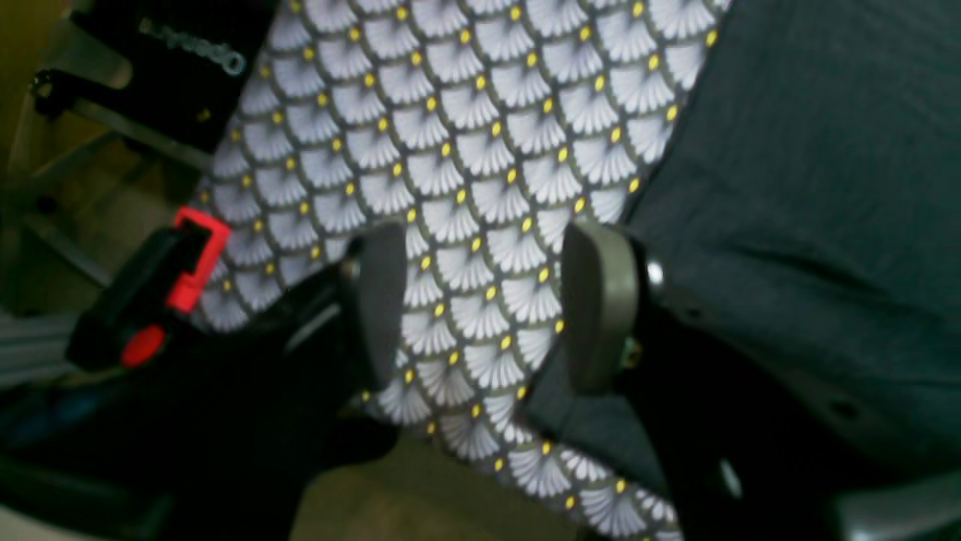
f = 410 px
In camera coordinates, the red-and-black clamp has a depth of 21.9 cm.
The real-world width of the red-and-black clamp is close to 4.7 cm.
